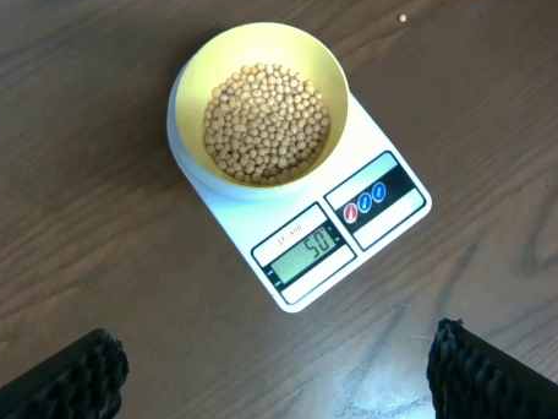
[INFO] depth at the pale yellow bowl at column 322, row 65: 287 mm
[INFO] range to the white scale at column 305, row 251: 316 mm
[INFO] depth order the spot at column 278, row 215 vs the spot at column 321, row 31 - farther: the spot at column 321, row 31
[INFO] the white scale at column 305, row 251 → the pale yellow bowl at column 322, row 65 length: 141 mm
